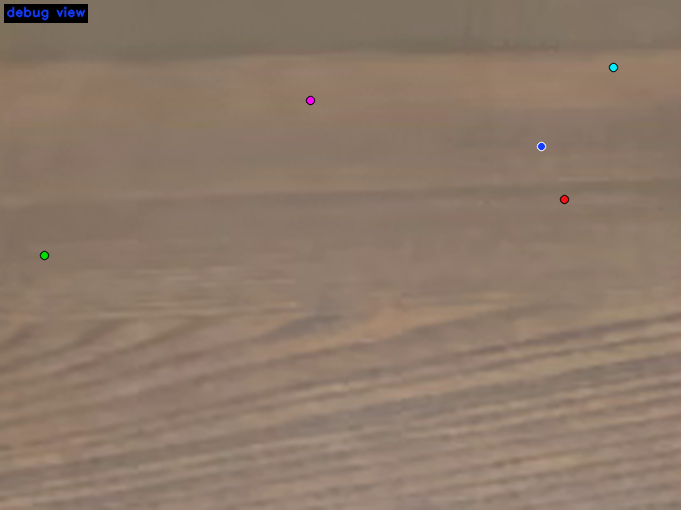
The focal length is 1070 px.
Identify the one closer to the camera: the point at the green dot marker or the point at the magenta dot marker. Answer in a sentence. Of the point at the green dot marker and the point at the magenta dot marker, the one in front from the camera's view is the point at the green dot marker.
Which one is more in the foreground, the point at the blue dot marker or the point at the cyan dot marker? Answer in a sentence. Comparing the point at the blue dot marker with the point at the cyan dot marker, the nearer to the camera is the point at the blue dot marker.
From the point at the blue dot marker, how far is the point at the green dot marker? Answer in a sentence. distance from the point at the blue dot marker to the point at the green dot marker is roughly 10.0 inches
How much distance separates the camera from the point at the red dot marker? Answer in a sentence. Along the camera's viewing axis, the point at the red dot marker is 19.7 inches out.
